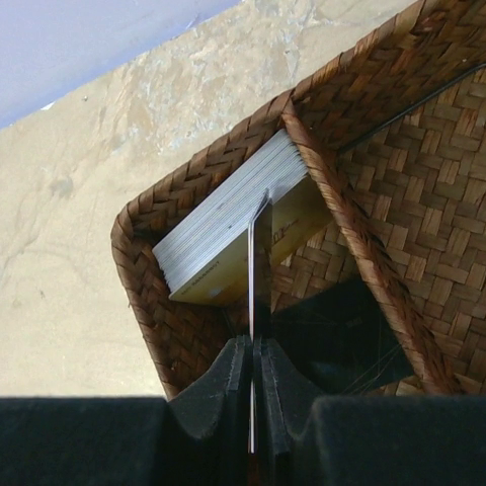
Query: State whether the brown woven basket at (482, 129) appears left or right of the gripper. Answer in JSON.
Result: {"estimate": "right"}
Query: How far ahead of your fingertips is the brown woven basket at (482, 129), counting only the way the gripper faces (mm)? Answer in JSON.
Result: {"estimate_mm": 100}
